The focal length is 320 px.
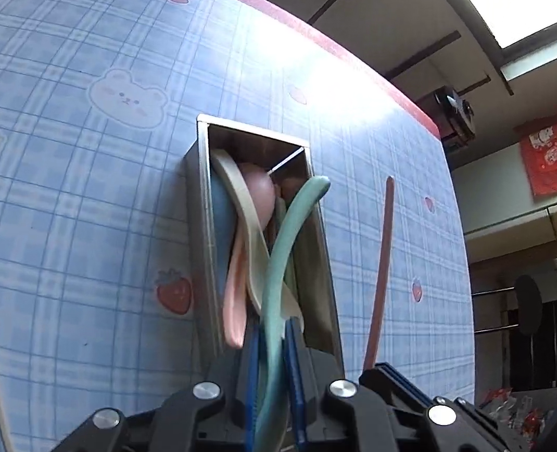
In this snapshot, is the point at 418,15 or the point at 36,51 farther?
the point at 418,15

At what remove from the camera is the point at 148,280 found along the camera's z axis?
18.8 centimetres

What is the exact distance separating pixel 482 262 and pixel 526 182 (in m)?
0.746

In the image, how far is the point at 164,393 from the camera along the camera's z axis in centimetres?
17.0

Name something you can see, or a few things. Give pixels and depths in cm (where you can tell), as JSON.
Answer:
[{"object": "cream spoon", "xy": [242, 198], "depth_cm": 21.5}, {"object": "pink spoon", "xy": [237, 292], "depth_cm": 20.6}, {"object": "pink chopstick", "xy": [380, 281]}, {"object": "blue plaid cloth", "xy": [36, 151], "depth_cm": 16.3}, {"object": "metal tray", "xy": [200, 240], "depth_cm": 19.4}, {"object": "green spoon", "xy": [286, 255]}]

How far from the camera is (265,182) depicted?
24.1 cm

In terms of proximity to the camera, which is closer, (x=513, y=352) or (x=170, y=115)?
(x=170, y=115)

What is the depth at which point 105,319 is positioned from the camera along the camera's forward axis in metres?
0.164

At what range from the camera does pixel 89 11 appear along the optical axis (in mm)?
210

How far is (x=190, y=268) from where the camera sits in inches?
8.17

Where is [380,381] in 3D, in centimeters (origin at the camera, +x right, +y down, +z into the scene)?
(5.7, 8.4, 15.5)

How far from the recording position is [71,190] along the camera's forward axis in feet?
0.567

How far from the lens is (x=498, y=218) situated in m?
1.452

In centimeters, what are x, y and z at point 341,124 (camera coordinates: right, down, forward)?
(7.7, -12.5, 37.4)

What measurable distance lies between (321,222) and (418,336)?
22.2cm

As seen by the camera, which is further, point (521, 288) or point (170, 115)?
point (521, 288)

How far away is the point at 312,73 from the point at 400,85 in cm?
124.6

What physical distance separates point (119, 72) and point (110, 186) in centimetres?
10.5
